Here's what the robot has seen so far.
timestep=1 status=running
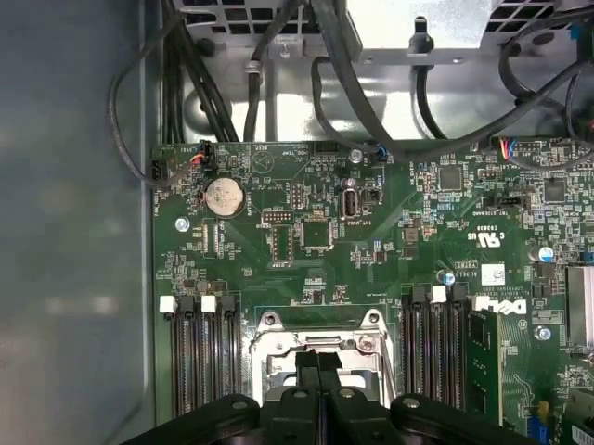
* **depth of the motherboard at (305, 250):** 0.20 metres
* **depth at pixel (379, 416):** 0.10 metres
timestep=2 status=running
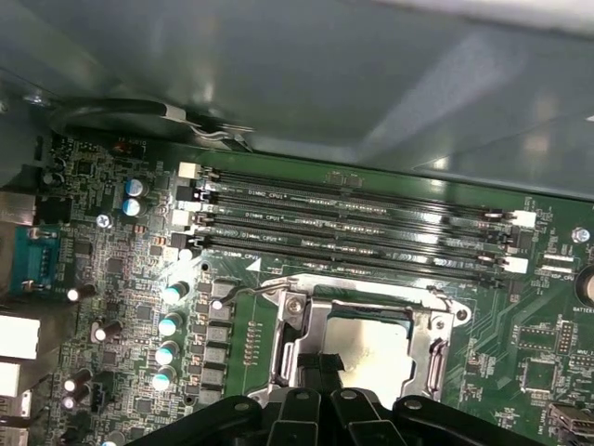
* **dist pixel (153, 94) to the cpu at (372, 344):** 0.14 metres
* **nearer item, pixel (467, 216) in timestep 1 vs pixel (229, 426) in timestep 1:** Pixel (229, 426) in timestep 1
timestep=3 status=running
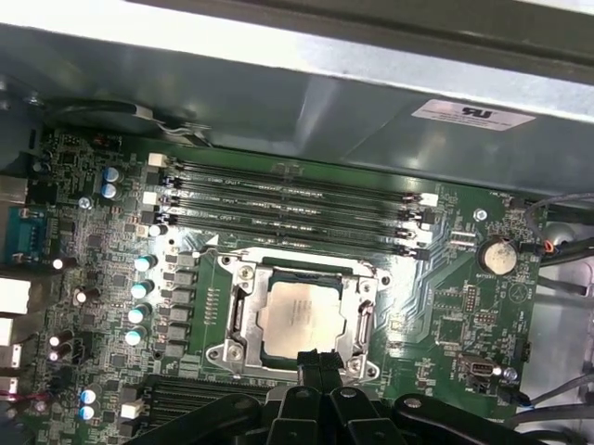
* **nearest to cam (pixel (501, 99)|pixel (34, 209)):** Pixel (501, 99)
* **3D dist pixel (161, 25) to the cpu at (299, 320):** 0.17 metres
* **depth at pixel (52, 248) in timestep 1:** 0.12 metres
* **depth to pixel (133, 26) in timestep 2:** 0.07 metres
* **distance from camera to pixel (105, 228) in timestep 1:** 0.16 metres
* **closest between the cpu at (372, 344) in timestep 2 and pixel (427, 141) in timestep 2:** Pixel (427, 141) in timestep 2
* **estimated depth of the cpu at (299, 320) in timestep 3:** 0.21 metres
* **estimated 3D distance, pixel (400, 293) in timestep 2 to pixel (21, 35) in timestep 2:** 0.17 metres
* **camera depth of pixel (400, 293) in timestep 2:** 0.18 metres
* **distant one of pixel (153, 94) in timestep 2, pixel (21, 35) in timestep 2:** Pixel (153, 94) in timestep 2
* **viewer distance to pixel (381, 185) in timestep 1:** 0.20 metres
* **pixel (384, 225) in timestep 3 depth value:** 0.22 metres
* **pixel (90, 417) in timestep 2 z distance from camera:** 0.18 metres
